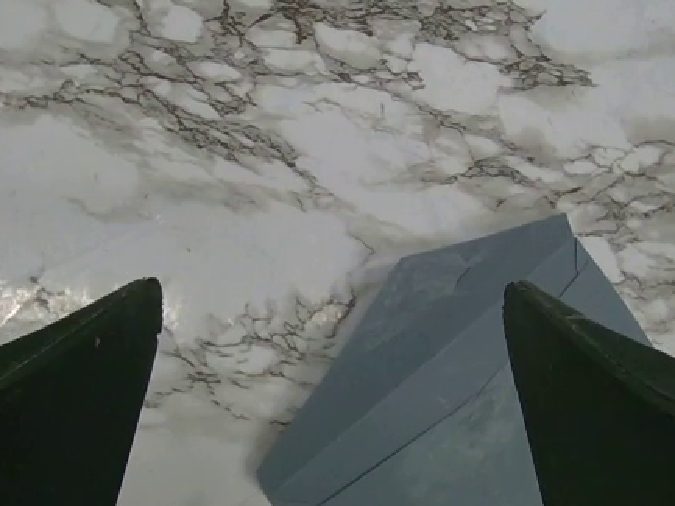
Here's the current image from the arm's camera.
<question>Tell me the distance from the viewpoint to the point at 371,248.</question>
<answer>About 31.7 centimeters.</answer>
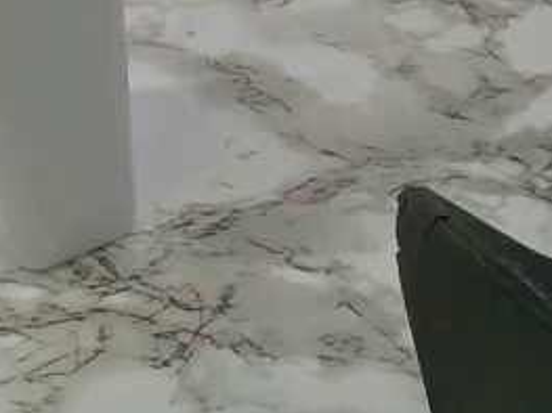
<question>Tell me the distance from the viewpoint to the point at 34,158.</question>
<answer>About 22.9 centimeters.</answer>
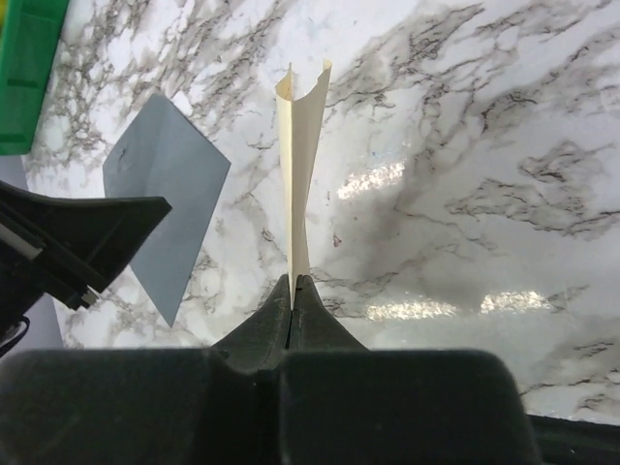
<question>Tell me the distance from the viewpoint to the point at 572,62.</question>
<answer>About 16.4 centimeters.</answer>
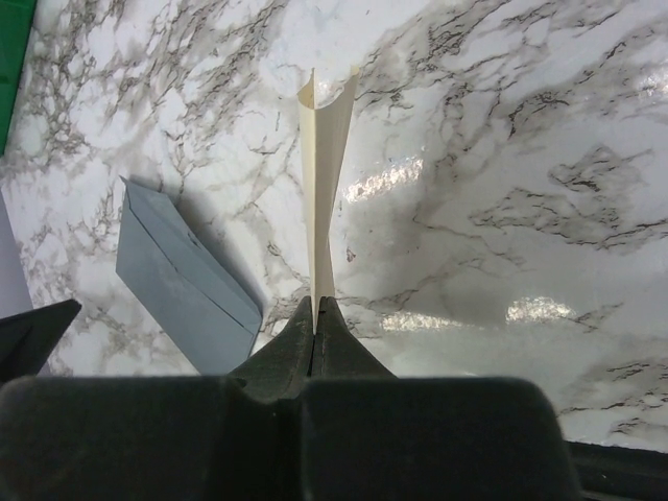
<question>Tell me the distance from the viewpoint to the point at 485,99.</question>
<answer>About 19.1 centimeters.</answer>
